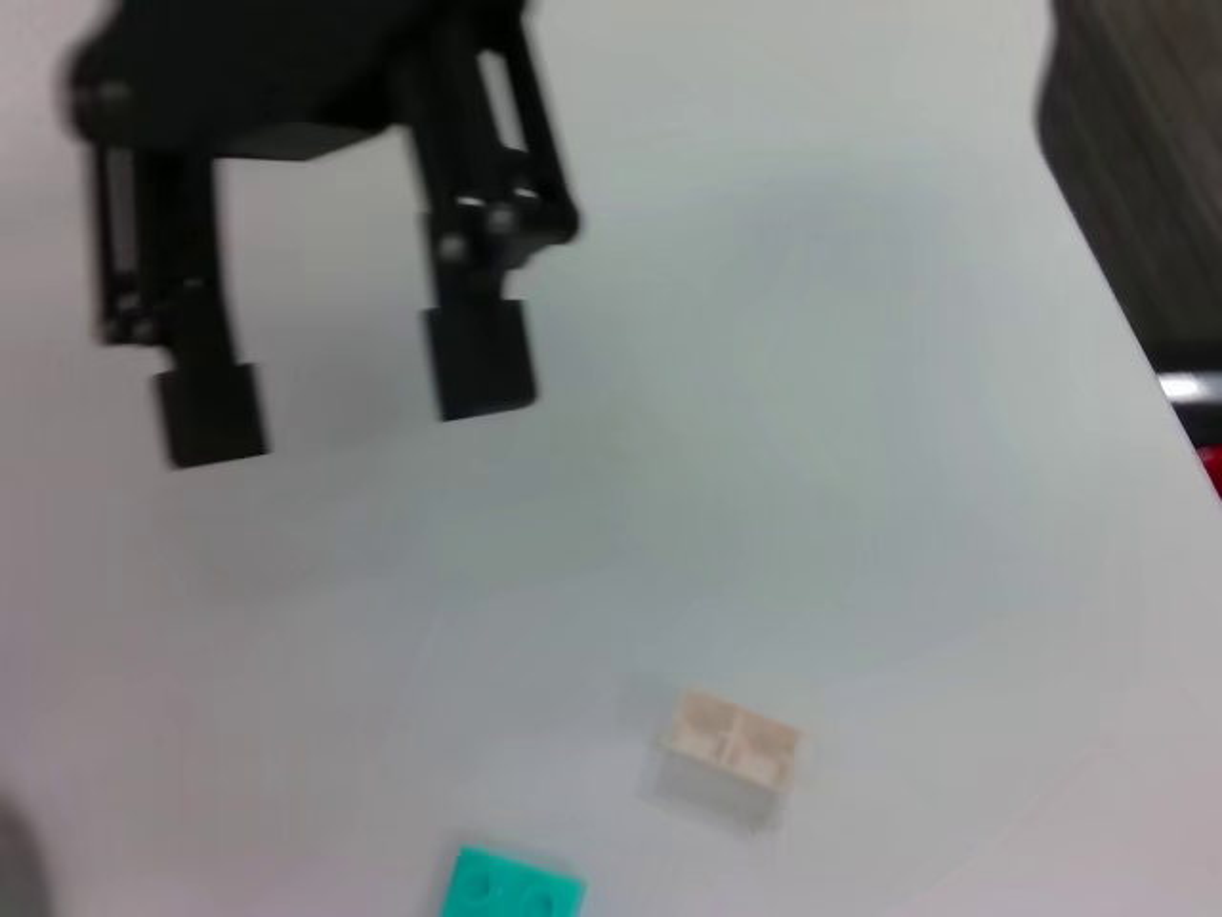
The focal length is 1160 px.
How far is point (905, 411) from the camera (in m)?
0.314
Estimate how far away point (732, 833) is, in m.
0.280
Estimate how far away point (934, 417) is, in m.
0.313
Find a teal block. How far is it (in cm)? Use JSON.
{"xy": [489, 887], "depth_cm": 27.5}
